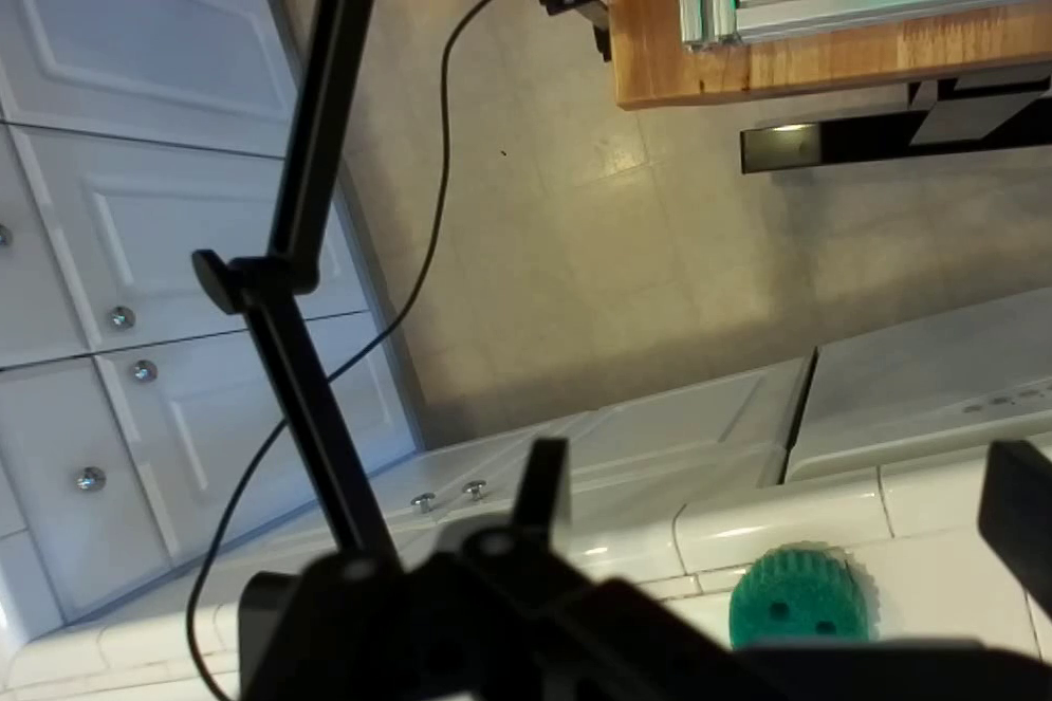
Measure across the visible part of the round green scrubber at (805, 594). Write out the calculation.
Physical span: about 9.1 cm
Opposite edges: (731, 599), (860, 592)
Span in pixels = sqrt((860 - 731)^2 + (599 - 592)^2) = 129 px
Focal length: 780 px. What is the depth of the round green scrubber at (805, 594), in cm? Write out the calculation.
Distance from the camera = focal length * physical span / span in pixels = 780 * 9.1 / 129 = 55.0 cm
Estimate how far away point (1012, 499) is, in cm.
14.8
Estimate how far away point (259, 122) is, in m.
1.530
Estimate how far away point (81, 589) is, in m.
1.011
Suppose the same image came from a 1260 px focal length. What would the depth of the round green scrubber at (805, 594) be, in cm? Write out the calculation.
Distance from the camera = focal length * physical span / span in pixels = 1260 * 9.1 / 129 = 88.9 cm
